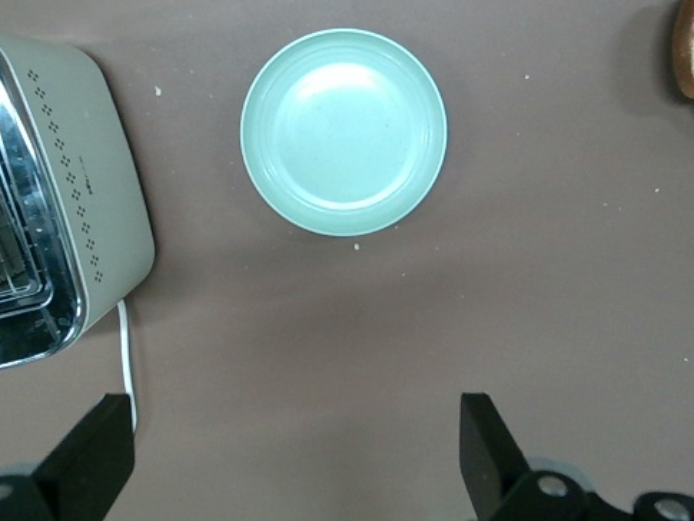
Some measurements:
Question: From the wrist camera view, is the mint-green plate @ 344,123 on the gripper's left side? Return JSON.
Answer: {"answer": false}

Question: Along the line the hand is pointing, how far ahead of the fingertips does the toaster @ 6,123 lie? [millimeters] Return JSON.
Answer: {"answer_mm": 218}

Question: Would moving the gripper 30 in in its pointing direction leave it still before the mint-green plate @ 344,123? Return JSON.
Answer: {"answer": false}

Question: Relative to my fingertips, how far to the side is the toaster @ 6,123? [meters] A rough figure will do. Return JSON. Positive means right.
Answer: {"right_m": -0.21}

